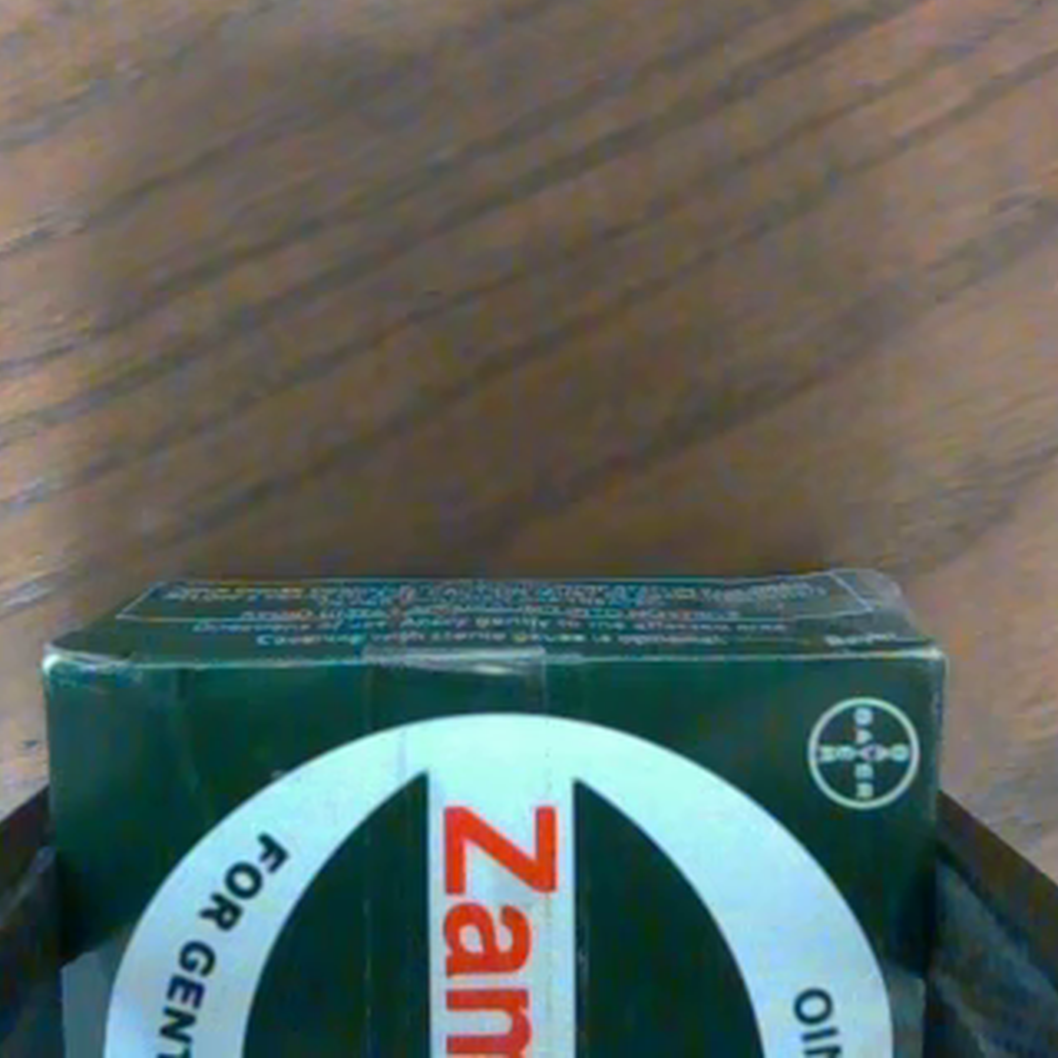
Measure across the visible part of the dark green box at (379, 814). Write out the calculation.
Physical size ~ 6.0 cm
Endpoints: (54, 814), (930, 814)
Size in the image = 930 - 54 = 876 px
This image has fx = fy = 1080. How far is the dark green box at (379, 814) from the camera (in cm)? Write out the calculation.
Depth = focal length * physical size / size in the image = 1080 * 6.0 / 876 = 7.4 cm
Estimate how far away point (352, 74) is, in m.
0.10
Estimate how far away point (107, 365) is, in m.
0.10
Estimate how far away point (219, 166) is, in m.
0.10
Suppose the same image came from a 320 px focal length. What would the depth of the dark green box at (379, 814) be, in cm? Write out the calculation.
Depth = focal length * physical size / size in the image = 320 * 6.0 / 876 = 2.2 cm
